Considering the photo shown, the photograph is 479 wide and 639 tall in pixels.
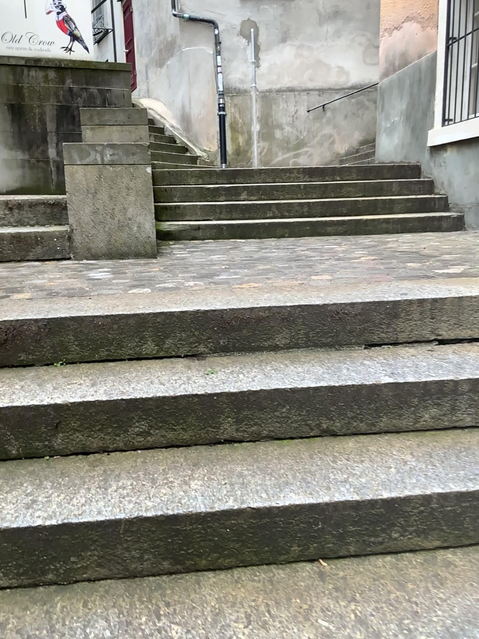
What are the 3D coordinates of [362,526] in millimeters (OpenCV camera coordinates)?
(303, 526, 1312)

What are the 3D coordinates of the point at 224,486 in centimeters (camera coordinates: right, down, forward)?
(-4, 44, 134)

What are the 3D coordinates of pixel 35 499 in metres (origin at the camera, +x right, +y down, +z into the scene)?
(-0.50, 0.46, 1.32)

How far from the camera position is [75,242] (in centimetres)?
312

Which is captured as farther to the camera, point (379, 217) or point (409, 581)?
point (379, 217)

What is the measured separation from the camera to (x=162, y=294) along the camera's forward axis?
1.98m

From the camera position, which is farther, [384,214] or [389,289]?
[384,214]

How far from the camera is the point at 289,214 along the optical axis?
474cm

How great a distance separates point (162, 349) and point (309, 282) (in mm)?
708

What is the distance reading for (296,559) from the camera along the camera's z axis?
1316 mm

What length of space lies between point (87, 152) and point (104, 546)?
2404 mm

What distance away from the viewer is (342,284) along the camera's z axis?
2.11 meters

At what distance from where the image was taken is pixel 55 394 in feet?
5.01

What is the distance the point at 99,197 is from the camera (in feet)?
10.2

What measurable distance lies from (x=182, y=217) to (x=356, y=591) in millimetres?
3966

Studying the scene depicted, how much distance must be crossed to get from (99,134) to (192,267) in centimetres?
125

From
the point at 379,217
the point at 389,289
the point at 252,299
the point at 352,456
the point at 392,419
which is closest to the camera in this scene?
the point at 352,456

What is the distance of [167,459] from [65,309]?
2.10ft

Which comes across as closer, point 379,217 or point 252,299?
point 252,299

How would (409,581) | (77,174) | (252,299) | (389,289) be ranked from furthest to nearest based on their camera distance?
(77,174)
(389,289)
(252,299)
(409,581)

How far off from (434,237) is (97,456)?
301 cm

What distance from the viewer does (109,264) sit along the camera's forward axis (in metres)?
2.81

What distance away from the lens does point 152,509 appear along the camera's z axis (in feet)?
4.16
